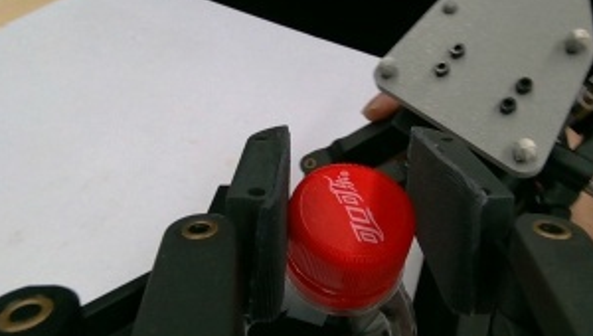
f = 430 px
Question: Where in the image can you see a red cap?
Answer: (350, 232)

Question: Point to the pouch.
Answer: This photo doesn't show any pouch.

